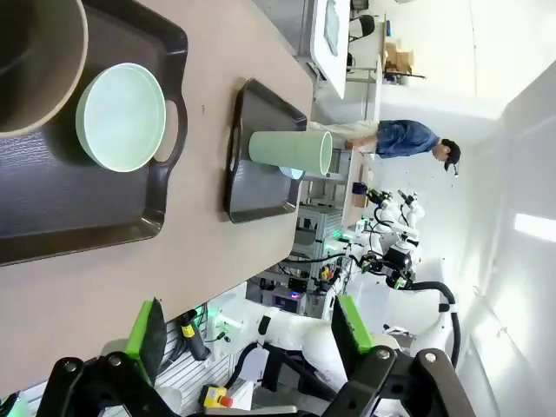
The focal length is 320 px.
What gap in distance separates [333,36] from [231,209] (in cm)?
99.0

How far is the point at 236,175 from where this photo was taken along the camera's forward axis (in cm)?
62.2

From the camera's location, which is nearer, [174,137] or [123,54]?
[123,54]

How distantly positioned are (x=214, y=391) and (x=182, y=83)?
929 millimetres

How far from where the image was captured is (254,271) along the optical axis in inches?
31.58

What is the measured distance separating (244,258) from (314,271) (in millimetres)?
1807

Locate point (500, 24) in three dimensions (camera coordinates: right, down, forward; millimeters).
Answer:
(3469, -2881, 3198)

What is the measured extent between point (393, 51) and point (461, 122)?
4.238ft

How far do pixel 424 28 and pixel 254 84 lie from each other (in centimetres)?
461.5

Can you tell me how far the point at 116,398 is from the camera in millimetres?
87

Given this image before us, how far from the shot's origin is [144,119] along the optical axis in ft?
1.05

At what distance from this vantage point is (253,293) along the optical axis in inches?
122.29

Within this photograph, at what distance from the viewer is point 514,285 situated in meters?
2.42

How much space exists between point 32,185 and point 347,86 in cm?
403.1

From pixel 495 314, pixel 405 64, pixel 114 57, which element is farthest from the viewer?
pixel 405 64

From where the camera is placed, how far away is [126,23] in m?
0.30

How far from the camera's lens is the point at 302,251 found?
2.44 meters

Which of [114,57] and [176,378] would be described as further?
[176,378]

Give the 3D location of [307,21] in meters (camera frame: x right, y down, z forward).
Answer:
(0.129, -0.703, 0.991)

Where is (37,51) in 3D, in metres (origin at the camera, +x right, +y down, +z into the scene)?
(-0.151, -0.106, 0.143)

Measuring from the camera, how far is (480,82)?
3.42 meters

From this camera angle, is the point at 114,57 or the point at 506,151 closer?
the point at 114,57

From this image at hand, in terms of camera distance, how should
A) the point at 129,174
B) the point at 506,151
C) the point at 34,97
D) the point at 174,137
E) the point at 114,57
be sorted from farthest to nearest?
the point at 506,151 > the point at 174,137 > the point at 129,174 > the point at 114,57 > the point at 34,97
